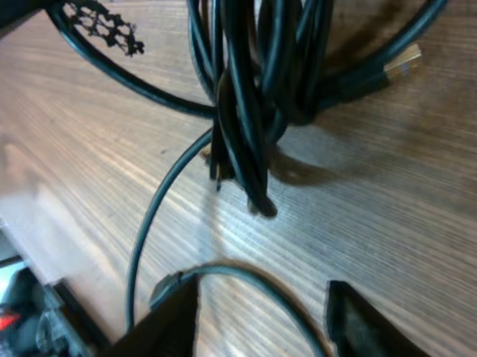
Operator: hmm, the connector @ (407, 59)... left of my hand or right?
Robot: right
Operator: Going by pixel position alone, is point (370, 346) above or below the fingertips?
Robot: below
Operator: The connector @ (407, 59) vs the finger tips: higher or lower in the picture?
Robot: higher
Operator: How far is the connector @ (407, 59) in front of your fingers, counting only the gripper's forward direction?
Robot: 5.2 cm
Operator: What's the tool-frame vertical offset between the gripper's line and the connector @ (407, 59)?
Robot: up: 6.2 cm
